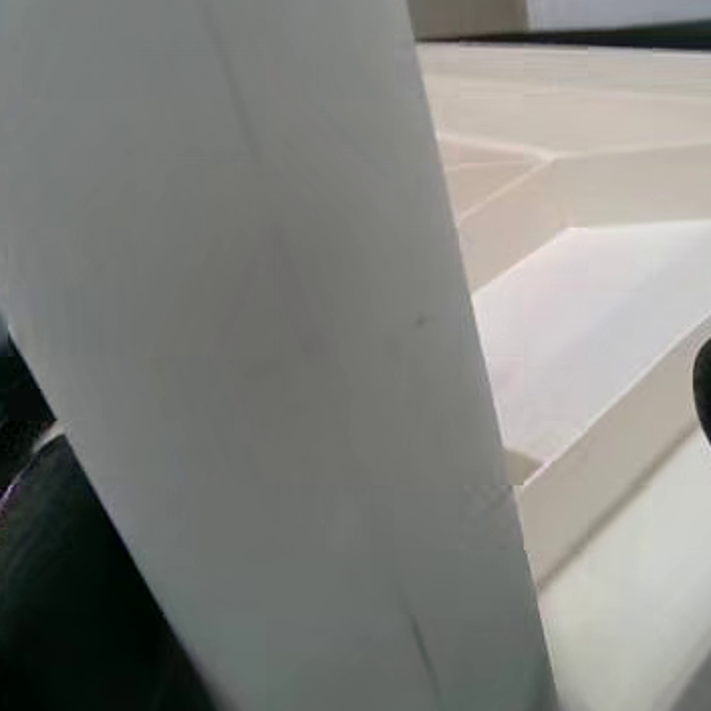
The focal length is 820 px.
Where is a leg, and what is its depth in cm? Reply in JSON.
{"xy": [214, 285], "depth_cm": 5.6}
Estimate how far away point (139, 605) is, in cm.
6.8
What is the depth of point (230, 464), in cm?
6.0
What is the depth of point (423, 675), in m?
0.072
